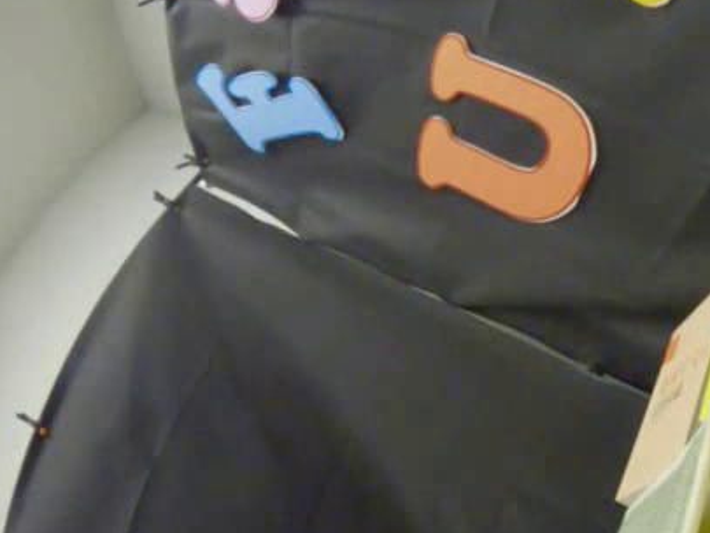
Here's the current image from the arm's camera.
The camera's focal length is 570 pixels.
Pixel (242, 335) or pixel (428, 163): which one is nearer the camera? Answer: Pixel (428, 163)
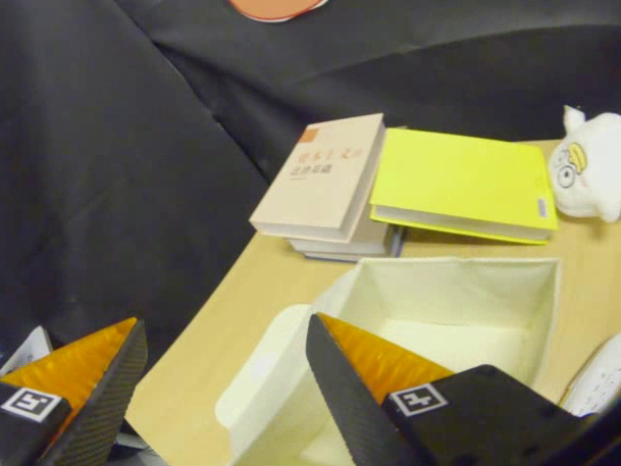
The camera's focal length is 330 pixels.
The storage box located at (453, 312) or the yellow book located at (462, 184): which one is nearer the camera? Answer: The storage box
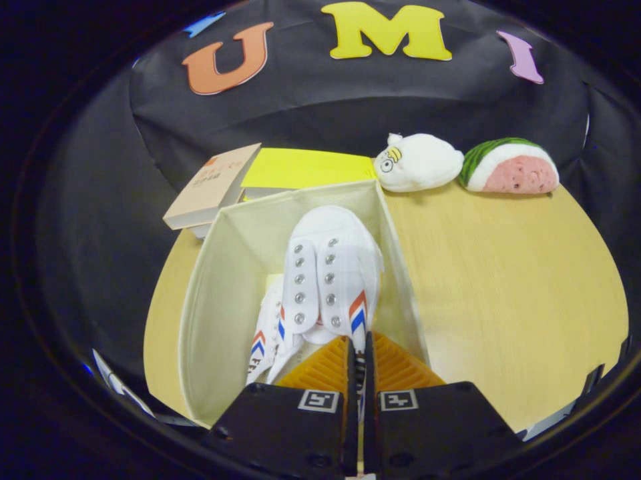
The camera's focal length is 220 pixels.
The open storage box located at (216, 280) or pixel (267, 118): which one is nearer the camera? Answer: The open storage box located at (216, 280)
